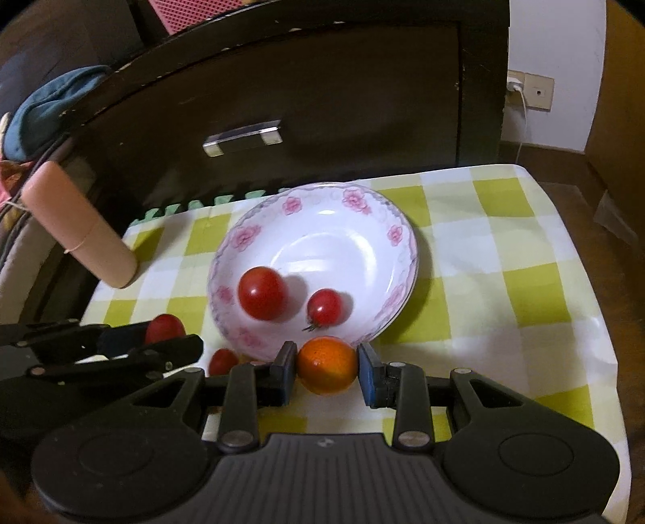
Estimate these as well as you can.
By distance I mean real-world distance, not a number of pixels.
Euclidean pixel column 179, row 385–pixel column 513, row 223:
30 centimetres.
depth of pixel column 405, row 341:
23 centimetres.
deeper of pixel column 179, row 385 and pixel column 332, row 176:
Pixel column 332, row 176.
straight-line distance pixel column 405, row 341 to pixel column 332, row 176:
21 centimetres.
3D dist pixel column 380, row 365 to pixel column 545, row 217:
26 centimetres.
depth order pixel column 380, row 365 vs pixel column 545, row 217 - farther:
Pixel column 545, row 217.
